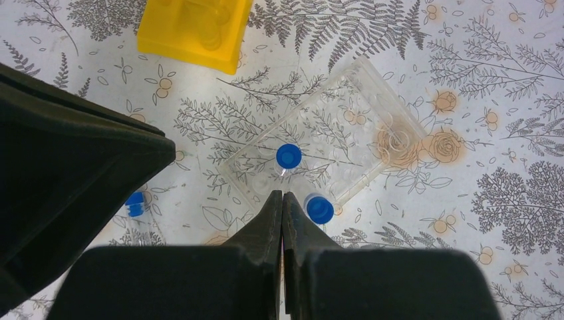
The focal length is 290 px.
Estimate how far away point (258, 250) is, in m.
0.07
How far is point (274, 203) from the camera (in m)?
0.12
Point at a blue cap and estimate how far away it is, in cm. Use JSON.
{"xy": [288, 153], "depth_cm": 14.5}
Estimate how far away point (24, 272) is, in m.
0.09
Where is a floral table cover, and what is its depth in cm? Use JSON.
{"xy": [467, 55], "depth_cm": 25.3}
